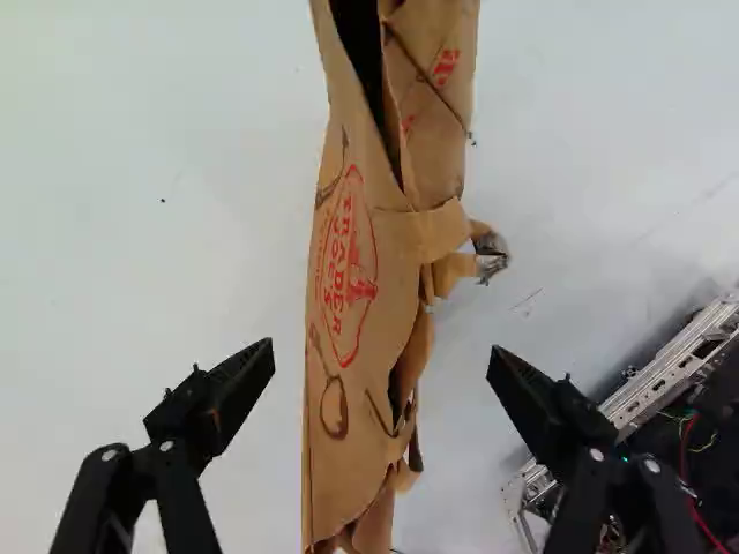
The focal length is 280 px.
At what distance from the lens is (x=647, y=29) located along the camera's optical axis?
1.074ft

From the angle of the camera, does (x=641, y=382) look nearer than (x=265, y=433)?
Yes

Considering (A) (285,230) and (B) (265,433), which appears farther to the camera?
(B) (265,433)

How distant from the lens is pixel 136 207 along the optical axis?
44.1cm

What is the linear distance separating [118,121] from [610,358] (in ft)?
2.919

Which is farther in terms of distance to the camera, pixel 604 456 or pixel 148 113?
pixel 148 113

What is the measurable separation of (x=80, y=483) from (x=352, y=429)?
0.146m

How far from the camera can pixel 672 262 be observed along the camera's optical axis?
42.8 cm

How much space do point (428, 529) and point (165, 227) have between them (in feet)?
2.884

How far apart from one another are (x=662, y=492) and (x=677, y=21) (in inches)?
21.69

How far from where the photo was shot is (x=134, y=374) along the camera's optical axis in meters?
0.564

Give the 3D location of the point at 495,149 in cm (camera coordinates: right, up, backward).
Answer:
(16.6, 19.9, -39.0)

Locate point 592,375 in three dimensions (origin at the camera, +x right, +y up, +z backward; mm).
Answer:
(395, -159, -506)

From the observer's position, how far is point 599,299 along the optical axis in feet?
1.497

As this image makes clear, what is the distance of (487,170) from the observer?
0.401 metres

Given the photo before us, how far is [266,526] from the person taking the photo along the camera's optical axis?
0.729 metres

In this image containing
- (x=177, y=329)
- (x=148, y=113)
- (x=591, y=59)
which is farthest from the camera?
(x=177, y=329)

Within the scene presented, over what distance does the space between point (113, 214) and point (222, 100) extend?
0.266 metres

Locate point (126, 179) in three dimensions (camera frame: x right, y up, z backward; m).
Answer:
(-0.397, 0.173, -0.426)

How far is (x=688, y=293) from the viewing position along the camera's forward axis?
17.40 inches

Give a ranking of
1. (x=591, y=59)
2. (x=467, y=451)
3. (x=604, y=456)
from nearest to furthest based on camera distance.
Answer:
(x=604, y=456), (x=591, y=59), (x=467, y=451)

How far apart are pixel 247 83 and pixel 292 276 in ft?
0.915

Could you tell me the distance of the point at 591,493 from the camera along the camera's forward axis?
0.298ft
